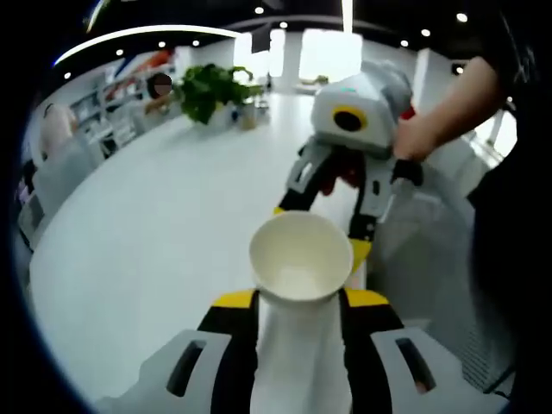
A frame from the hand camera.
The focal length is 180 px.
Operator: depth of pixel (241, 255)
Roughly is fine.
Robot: 27 centimeters
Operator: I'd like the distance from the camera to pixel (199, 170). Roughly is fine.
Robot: 44 centimeters
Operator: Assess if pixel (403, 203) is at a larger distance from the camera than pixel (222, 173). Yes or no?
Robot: No
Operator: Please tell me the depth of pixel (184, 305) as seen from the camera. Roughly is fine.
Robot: 19 centimeters
